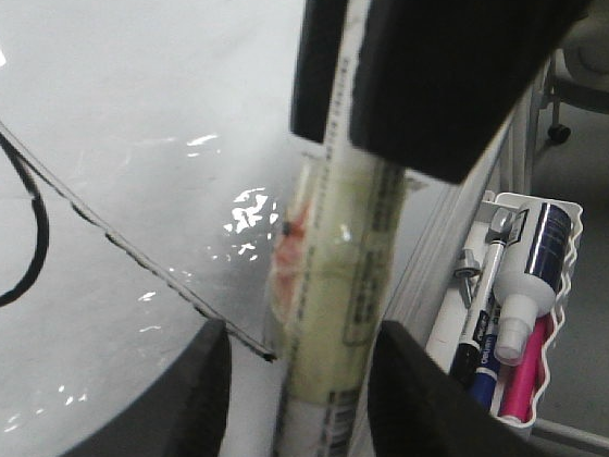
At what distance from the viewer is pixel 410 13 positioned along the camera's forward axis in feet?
0.24

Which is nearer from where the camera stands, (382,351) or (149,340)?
(382,351)

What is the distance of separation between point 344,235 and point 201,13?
0.598 ft

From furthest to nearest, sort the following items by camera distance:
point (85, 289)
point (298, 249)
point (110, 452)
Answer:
point (85, 289)
point (298, 249)
point (110, 452)

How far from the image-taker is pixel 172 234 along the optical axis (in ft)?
0.61

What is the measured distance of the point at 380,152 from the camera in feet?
0.27

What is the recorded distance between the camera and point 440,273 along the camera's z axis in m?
0.24

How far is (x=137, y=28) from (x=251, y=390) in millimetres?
146

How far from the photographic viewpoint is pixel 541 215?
42.7cm

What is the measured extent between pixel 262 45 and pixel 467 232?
13.3 centimetres

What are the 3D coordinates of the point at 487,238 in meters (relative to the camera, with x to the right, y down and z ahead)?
(0.161, 0.009, 0.476)

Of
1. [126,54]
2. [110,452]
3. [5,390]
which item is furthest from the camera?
[126,54]

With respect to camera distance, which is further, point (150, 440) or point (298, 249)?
point (298, 249)

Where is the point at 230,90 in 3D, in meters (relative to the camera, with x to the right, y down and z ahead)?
(-0.032, -0.059, 0.226)

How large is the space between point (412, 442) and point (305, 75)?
0.06 m

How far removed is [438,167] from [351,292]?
0.085 ft

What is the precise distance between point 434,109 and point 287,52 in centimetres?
19.2

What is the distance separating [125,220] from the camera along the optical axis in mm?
179

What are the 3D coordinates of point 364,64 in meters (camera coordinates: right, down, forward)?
(0.009, -0.024, 0.079)

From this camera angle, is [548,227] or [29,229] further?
[548,227]

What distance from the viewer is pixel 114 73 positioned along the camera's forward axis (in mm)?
199

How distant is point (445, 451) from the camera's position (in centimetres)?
7.1

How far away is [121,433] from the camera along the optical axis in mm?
72
